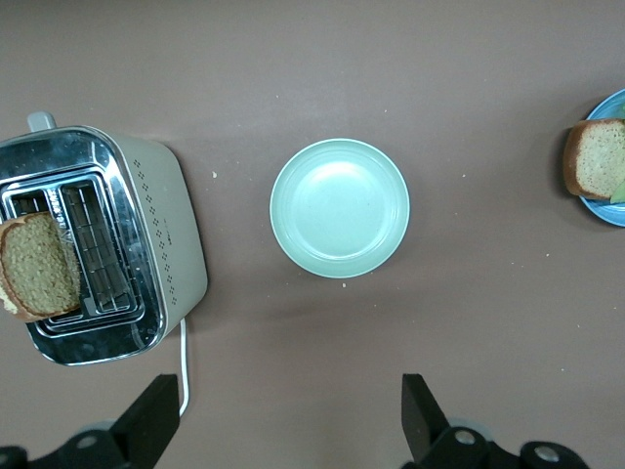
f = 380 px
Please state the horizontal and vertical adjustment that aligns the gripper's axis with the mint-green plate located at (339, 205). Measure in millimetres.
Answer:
Move 44 mm to the right and 76 mm up.
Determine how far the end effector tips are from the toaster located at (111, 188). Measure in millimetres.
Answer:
Approximately 307 mm.
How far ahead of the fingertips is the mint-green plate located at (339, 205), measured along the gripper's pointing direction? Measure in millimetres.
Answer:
Roughly 396 mm ahead of the tips.
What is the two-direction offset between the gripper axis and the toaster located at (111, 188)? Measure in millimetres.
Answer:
The alignment correction needed for the toaster located at (111, 188) in the gripper's own frame is 193 mm to the left and 94 mm up.
